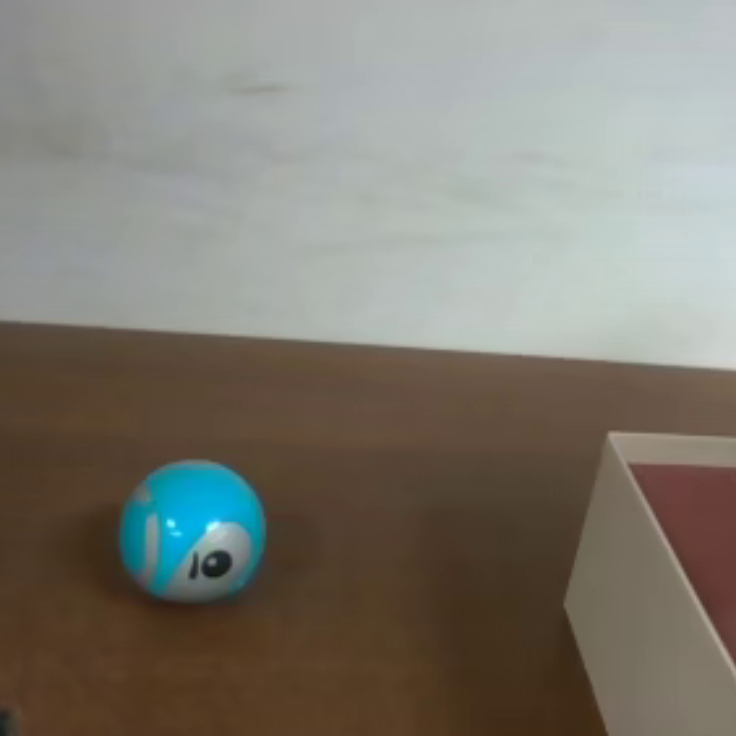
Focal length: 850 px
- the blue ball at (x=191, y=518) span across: 56 mm.
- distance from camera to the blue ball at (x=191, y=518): 332 mm.
